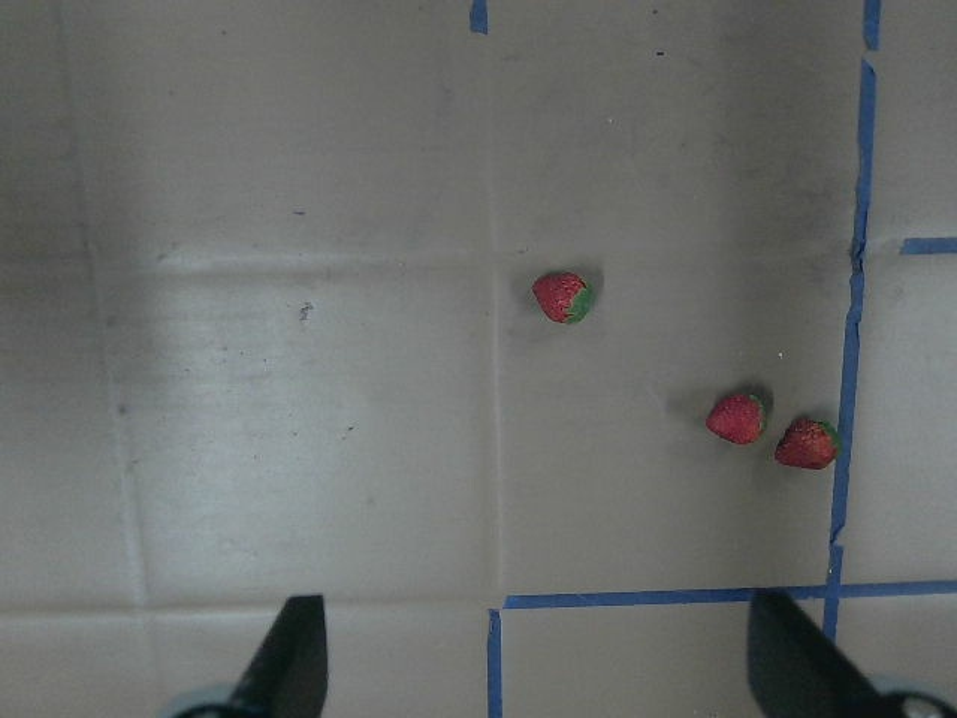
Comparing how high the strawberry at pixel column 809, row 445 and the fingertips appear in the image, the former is higher.
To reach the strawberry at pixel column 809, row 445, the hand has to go right.
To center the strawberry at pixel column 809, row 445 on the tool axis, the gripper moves 19.8 cm right and 2.7 cm down.
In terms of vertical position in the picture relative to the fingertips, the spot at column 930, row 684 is further down.
